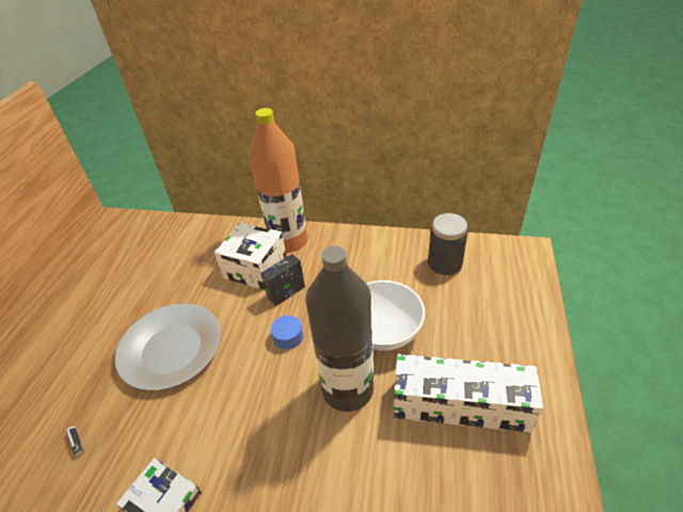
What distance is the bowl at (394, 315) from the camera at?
approx. 89 centimetres
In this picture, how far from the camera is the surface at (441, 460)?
approx. 70 centimetres
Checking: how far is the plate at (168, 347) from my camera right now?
approx. 87 centimetres
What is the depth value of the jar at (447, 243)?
approx. 89 centimetres
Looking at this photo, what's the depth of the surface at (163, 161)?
approx. 146 centimetres
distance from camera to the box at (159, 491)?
approx. 66 centimetres
